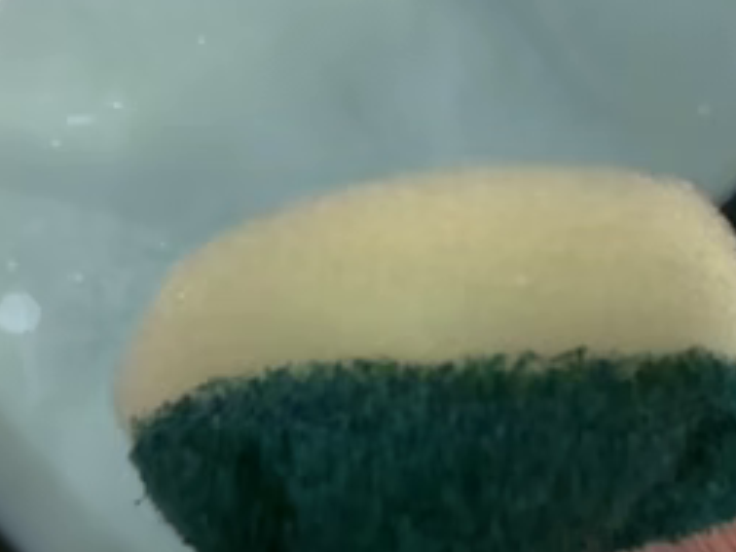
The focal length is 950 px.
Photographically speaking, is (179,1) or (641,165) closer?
(179,1)

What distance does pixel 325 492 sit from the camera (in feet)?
0.22

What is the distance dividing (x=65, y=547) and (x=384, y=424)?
187 millimetres

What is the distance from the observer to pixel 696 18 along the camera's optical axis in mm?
250

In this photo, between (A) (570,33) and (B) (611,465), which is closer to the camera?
(B) (611,465)

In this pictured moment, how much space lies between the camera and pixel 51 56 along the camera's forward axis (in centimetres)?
21.6

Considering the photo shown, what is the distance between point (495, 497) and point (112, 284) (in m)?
0.17

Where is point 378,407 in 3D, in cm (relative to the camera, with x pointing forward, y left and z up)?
(6.6, -0.1, -0.9)

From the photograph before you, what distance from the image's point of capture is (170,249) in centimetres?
22.7

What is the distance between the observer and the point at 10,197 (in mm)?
218

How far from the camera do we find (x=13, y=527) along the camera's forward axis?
22.7 centimetres

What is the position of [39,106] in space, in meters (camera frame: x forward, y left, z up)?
(0.217, 0.073, 0.038)

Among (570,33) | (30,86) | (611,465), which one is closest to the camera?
(611,465)

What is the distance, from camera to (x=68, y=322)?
0.22 metres

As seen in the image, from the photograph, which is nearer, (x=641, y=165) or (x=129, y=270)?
(x=129, y=270)

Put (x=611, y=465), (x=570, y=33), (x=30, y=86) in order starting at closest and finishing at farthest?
(x=611, y=465) < (x=30, y=86) < (x=570, y=33)

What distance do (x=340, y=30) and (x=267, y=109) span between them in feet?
0.09

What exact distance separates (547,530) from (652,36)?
208 mm

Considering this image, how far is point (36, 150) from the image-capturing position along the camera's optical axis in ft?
0.72

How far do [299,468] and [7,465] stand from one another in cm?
17.8

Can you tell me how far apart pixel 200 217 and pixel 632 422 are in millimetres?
173

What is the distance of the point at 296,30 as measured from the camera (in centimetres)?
22.8

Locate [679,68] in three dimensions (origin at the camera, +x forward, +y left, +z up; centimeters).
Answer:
(25.0, -8.5, 5.6)
